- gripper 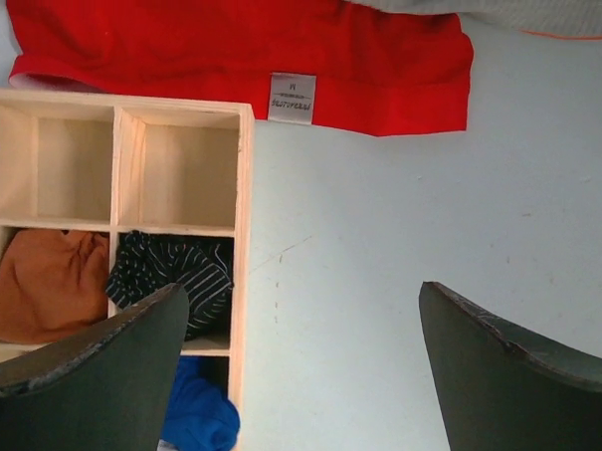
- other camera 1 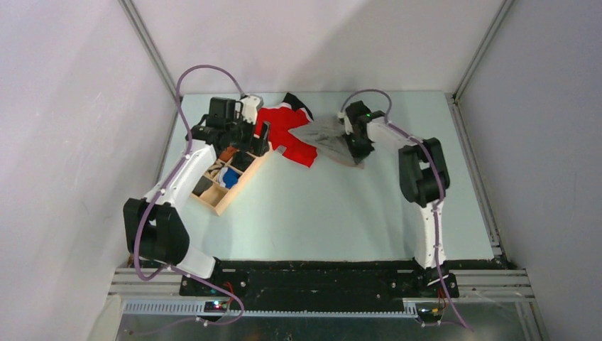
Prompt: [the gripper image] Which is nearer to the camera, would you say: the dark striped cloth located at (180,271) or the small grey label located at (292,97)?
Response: the dark striped cloth

